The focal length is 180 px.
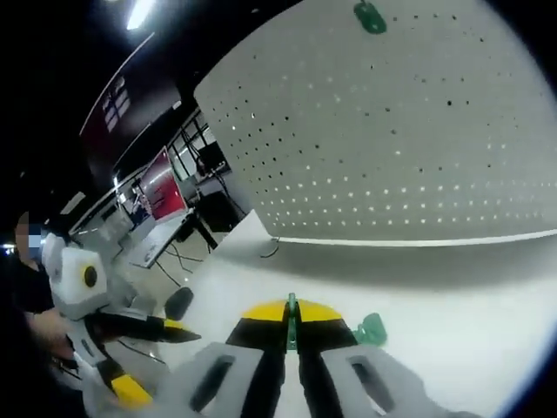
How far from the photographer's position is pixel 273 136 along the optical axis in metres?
0.255

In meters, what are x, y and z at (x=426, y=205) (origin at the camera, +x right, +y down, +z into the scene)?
(0.183, -0.010, 0.197)

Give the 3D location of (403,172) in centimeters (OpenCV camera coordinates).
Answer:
(14.1, -5.0, 19.2)

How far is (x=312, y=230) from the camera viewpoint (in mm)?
341

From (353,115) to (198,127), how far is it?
5661 millimetres

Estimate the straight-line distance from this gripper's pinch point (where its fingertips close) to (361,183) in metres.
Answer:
0.167

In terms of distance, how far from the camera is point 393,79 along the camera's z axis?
0.131 m

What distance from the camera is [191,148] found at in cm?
480.5

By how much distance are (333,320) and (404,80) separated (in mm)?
219

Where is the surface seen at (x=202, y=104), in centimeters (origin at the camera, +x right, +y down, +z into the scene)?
(-16.4, -20.7, 27.3)

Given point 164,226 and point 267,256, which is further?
point 164,226

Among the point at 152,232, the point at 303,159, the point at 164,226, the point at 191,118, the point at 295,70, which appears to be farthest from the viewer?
the point at 191,118

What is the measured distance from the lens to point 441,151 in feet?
0.484

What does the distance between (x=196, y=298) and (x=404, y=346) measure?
41.6 cm

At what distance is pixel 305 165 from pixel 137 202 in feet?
15.942

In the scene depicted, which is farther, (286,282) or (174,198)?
(174,198)

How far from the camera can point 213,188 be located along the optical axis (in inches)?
99.13

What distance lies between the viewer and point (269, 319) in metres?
0.078

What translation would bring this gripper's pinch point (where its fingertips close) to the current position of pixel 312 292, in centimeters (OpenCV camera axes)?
(2.4, 6.6, 13.8)

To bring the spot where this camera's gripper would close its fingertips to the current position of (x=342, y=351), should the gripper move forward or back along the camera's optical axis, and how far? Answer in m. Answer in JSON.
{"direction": "back", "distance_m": 0.076}

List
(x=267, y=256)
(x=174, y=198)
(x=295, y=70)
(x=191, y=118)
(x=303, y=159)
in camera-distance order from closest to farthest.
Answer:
(x=295, y=70) → (x=303, y=159) → (x=267, y=256) → (x=174, y=198) → (x=191, y=118)

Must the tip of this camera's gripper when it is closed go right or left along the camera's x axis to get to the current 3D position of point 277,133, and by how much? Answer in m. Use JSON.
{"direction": "left", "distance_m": 0.029}

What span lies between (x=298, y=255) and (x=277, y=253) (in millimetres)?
55

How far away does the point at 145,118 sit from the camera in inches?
15.06

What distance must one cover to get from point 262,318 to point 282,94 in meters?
0.242

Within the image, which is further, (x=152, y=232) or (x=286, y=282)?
(x=152, y=232)

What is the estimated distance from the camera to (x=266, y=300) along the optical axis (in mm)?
287
